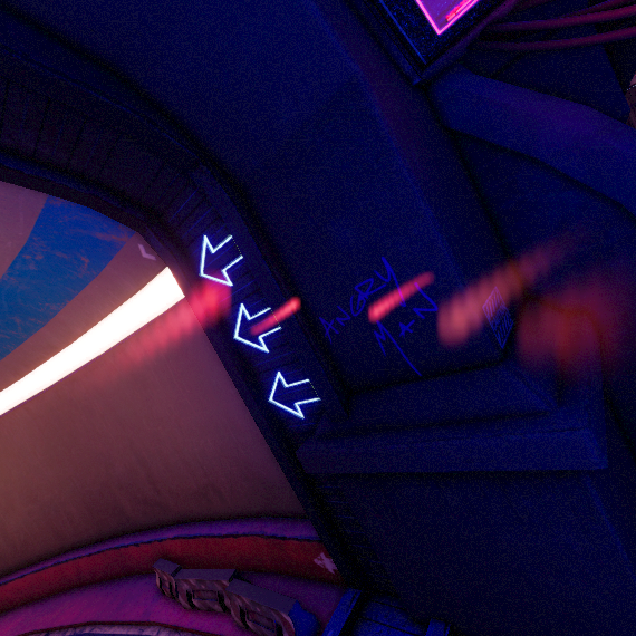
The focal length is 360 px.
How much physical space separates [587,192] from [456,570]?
6065mm

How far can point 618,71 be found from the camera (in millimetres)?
5966

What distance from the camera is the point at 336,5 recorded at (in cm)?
406

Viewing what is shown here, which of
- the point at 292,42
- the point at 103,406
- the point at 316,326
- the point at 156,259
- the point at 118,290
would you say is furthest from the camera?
the point at 103,406

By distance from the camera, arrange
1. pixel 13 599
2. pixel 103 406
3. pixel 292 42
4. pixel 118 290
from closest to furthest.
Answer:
1. pixel 292 42
2. pixel 118 290
3. pixel 103 406
4. pixel 13 599

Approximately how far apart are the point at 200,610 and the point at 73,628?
21.0ft

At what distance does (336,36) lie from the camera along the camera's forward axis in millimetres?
3831

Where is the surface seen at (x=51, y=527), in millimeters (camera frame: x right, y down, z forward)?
(-11225, 8821, 15756)

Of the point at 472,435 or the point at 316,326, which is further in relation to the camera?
the point at 316,326

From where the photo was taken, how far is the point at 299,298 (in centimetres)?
588

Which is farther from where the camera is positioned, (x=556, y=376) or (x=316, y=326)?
(x=316, y=326)

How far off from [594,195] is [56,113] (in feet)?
25.5

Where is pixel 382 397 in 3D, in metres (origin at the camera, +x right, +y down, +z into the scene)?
(1.00, 1.22, 5.52)

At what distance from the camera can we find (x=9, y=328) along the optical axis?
37.8ft

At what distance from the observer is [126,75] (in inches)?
188

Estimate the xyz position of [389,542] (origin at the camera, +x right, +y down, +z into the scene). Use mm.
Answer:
(1256, 3876, 6251)

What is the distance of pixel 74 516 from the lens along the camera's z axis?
1509 centimetres

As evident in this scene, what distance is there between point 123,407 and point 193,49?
11.0 metres

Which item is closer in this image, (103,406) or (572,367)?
(572,367)

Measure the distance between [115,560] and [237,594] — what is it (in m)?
8.29

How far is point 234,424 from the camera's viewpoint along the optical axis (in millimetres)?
9474

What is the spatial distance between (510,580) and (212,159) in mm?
7506

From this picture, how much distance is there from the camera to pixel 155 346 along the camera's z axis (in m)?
10.1
